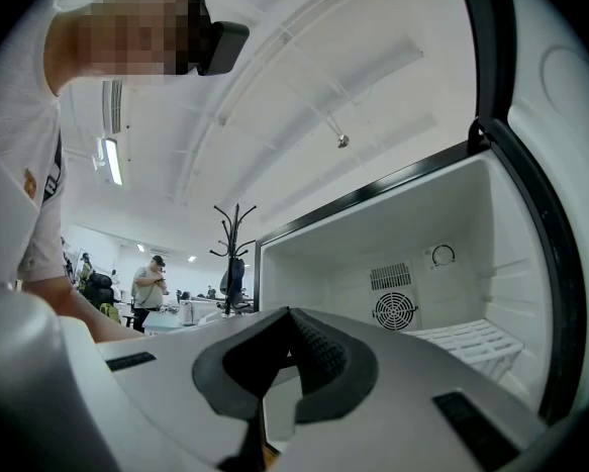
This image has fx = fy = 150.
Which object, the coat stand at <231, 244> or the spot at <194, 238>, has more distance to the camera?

The spot at <194, 238>

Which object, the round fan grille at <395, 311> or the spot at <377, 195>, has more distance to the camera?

The round fan grille at <395, 311>

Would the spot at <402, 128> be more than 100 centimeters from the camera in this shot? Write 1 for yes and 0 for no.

1

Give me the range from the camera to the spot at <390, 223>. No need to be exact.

Roughly 21 centimeters

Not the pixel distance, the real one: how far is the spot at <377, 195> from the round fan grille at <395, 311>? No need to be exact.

Roughly 27 centimeters

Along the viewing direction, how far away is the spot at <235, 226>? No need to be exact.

Roughly 127 centimeters

